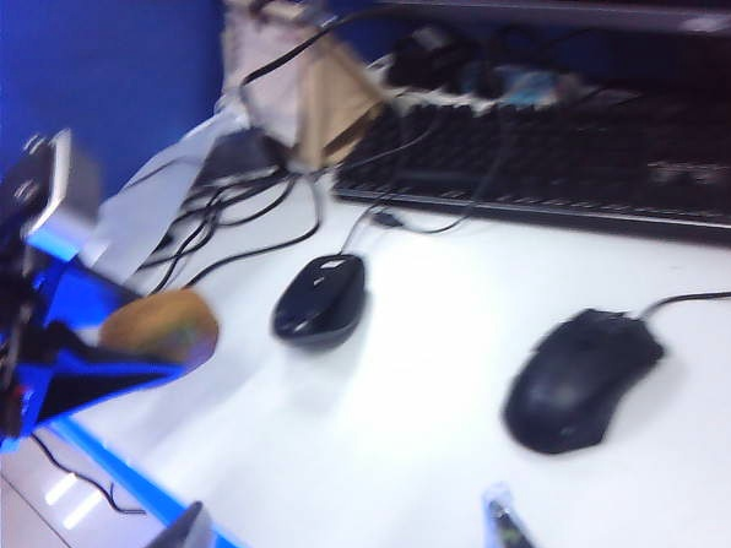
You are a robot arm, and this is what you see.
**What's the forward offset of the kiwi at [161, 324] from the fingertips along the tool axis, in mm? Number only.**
206

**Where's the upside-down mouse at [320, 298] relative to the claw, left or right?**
left

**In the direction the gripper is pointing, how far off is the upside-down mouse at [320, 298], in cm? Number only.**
29

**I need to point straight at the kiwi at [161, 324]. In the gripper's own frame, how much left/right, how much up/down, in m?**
left 0.14, then down 0.11

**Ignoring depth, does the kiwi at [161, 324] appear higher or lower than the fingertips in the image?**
higher

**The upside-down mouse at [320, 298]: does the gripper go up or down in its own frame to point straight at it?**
down

